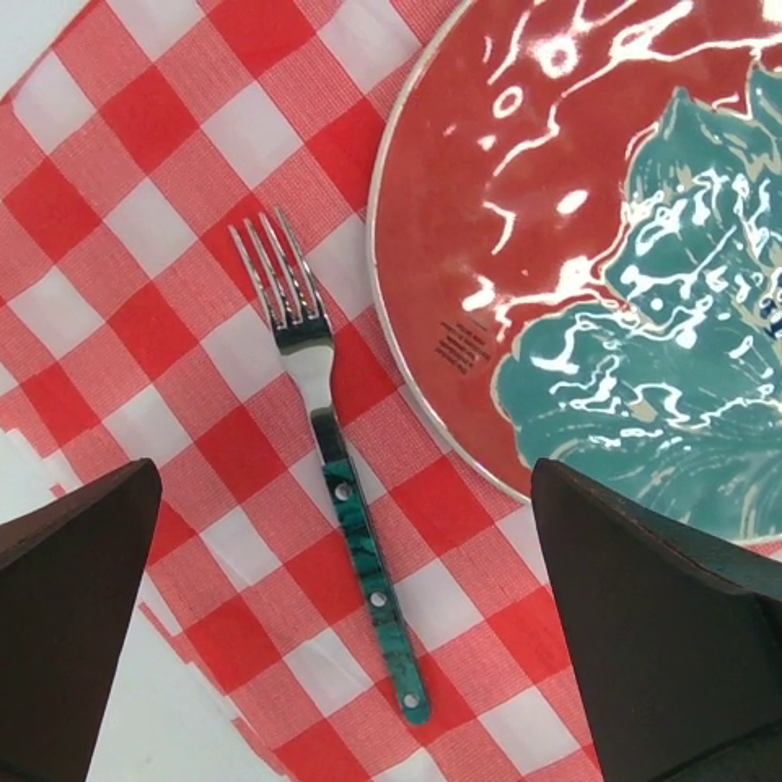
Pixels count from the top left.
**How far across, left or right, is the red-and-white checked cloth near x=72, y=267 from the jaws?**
left: 0.115 metres

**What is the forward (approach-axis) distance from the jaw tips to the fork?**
0.107 metres

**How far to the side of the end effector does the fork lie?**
left: 0.019 metres

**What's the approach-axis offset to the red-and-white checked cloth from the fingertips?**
0.132 metres

